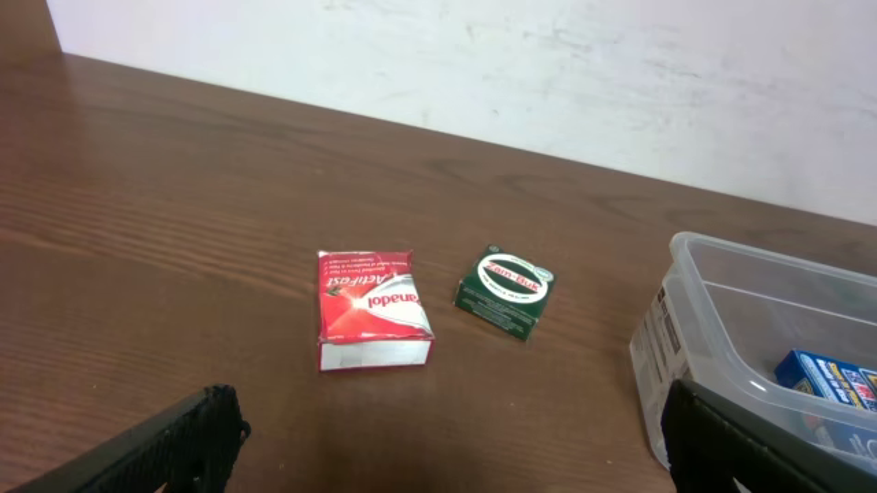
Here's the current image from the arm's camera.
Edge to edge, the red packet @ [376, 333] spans 6.3 cm.
